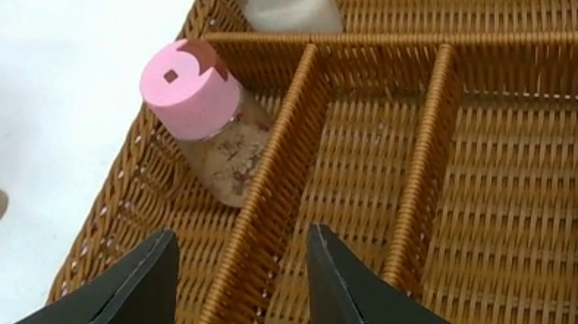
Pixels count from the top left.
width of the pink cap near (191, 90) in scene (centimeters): 4.5
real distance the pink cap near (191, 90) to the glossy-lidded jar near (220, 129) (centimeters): 3.3
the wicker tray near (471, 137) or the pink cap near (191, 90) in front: pink cap
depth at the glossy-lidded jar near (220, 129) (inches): 12.7
